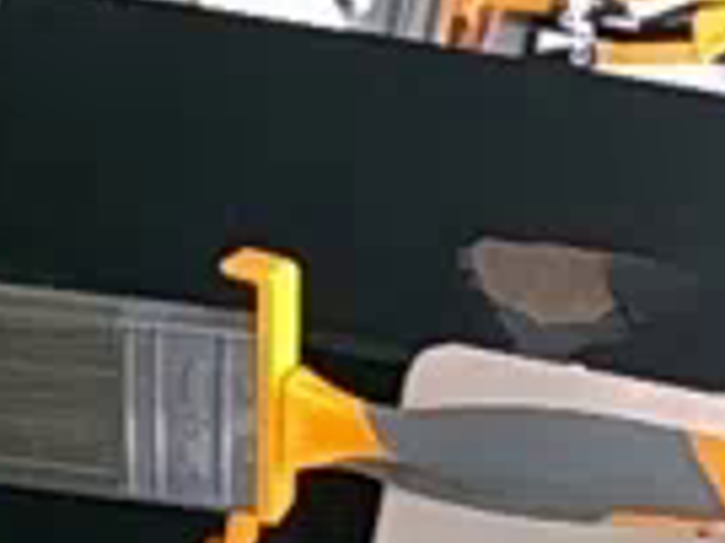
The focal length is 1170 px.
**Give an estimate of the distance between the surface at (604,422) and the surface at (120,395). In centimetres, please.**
Approx. 10.9 cm

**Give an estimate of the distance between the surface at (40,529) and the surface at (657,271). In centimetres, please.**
Approx. 22.8 cm

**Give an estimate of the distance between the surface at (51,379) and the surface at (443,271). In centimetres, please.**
Approx. 16.6 cm

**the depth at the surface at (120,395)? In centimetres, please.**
Approx. 27.2 cm

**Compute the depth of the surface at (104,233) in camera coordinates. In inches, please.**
Approx. 16.9 in

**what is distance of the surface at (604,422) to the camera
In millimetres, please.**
Approx. 258 mm

